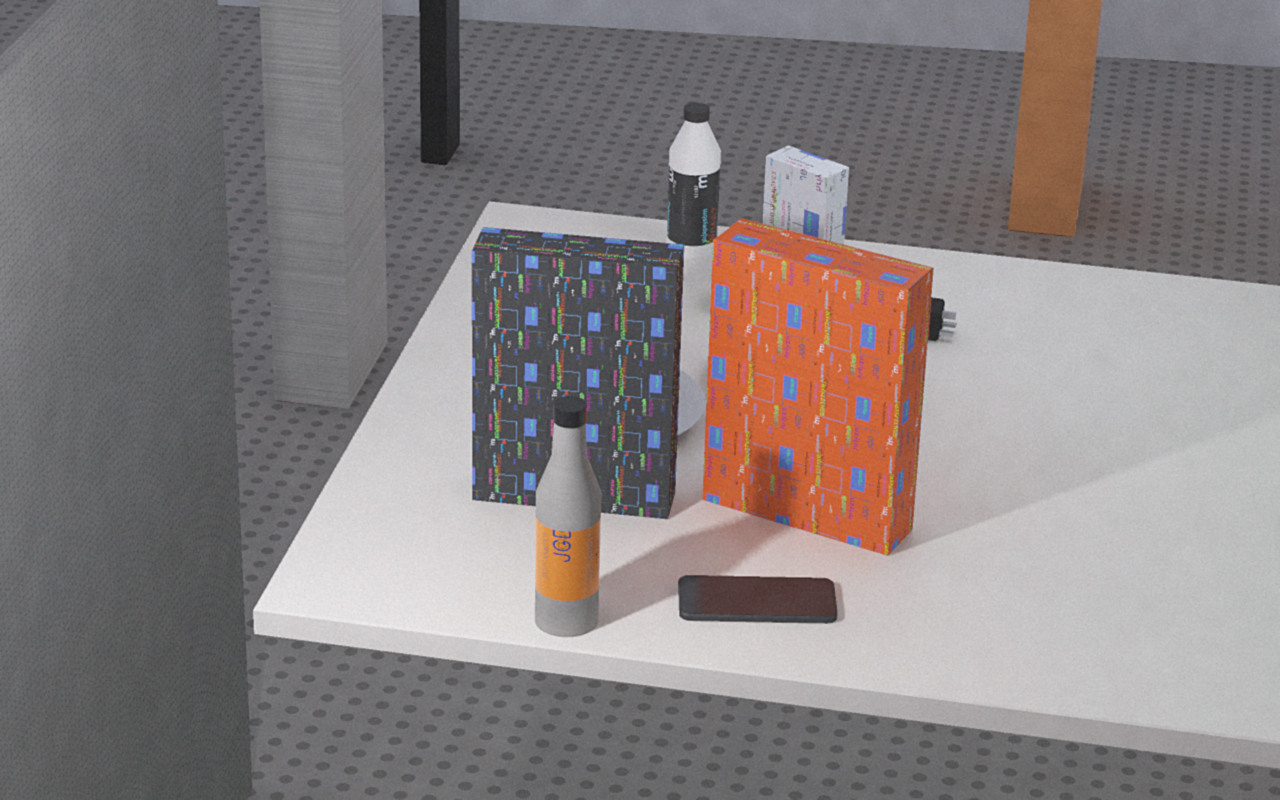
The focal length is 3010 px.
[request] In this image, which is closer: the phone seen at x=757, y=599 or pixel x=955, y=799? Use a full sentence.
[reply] In the depth comparison of the phone seen at x=757, y=599 and pixel x=955, y=799, the closer one is the phone seen at x=757, y=599.
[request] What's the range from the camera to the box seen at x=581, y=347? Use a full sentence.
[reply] From where the picture was taken, the box seen at x=581, y=347 is about 291 cm away.
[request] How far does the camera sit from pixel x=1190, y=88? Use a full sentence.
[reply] The estimated depth of pixel x=1190, y=88 from the camera is 644 cm.
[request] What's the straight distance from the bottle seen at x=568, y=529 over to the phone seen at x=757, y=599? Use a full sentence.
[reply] Measured point to point, the bottle seen at x=568, y=529 and the phone seen at x=757, y=599 are 22 cm apart.
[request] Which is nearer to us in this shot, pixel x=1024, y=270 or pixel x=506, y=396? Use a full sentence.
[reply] Of pixel x=1024, y=270 and pixel x=506, y=396, the shallower in depth is pixel x=506, y=396.
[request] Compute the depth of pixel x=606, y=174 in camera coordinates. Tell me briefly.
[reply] Along the camera's viewing axis, pixel x=606, y=174 is 597 cm out.
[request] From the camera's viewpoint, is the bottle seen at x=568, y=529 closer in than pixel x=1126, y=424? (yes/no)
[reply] yes
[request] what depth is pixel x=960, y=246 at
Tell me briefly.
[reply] The depth at pixel x=960, y=246 is 572 cm.
